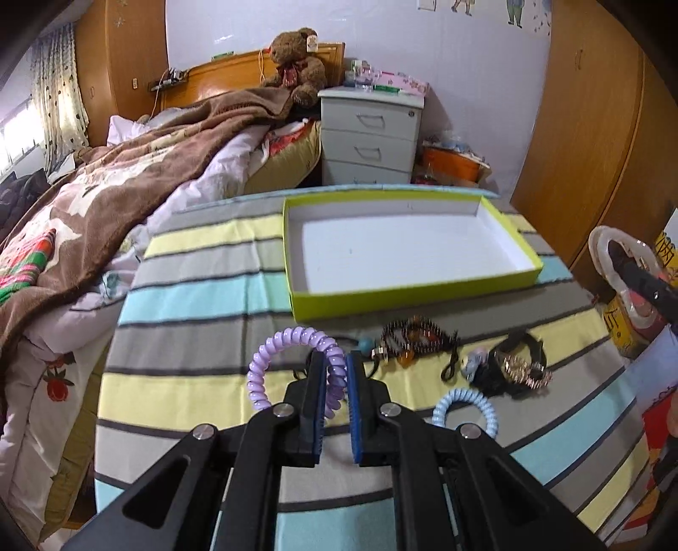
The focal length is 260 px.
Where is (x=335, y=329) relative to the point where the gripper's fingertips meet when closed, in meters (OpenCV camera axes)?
(0.000, -0.004, 0.079)

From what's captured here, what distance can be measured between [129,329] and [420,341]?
10.69 inches

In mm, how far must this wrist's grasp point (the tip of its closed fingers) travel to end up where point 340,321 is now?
85

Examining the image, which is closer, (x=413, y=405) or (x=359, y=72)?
(x=413, y=405)

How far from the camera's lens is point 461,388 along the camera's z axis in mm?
170

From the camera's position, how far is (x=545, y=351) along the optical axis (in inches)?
7.55

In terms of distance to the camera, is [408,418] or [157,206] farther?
[157,206]

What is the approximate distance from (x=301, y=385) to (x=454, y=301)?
189 mm

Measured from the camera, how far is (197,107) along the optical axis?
0.872 m

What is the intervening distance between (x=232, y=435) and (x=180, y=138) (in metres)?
1.118

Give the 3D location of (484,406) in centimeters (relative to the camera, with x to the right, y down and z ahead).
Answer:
(11.1, 8.6, 15.8)

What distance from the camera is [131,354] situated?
0.181m

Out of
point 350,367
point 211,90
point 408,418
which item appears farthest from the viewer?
point 211,90

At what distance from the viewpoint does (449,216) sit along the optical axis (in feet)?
1.072

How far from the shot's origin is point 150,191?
1.563 ft

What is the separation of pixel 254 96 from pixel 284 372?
1111mm

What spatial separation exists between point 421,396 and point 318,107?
3.666 ft

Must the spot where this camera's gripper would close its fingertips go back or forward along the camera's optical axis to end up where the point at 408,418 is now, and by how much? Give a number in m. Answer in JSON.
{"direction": "back", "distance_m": 0.060}

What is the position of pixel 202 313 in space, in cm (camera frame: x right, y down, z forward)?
(-12.0, 2.0, 21.5)

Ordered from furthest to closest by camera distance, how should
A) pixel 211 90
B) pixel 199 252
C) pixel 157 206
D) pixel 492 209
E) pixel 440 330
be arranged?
pixel 211 90
pixel 157 206
pixel 492 209
pixel 199 252
pixel 440 330

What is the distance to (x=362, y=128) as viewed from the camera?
0.852 m

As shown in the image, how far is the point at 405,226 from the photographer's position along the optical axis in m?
0.303

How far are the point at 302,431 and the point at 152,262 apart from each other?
0.970 feet

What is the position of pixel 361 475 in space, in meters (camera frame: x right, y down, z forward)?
(0.017, 0.118, 0.137)

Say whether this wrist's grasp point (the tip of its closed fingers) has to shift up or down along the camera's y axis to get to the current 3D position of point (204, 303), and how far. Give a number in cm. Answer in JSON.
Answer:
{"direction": "up", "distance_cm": 2.4}

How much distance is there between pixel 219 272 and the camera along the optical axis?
0.249 metres

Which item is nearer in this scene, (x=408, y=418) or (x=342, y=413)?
(x=408, y=418)
